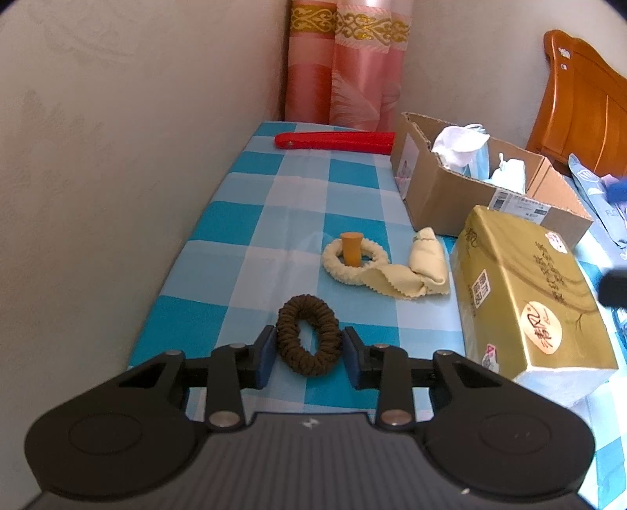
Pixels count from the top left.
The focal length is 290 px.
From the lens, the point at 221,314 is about 18 cm away.
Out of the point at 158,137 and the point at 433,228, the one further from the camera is the point at 433,228.
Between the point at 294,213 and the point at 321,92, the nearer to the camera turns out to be the point at 294,213.
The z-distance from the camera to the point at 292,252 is 22 cm.
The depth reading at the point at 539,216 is 22 cm.
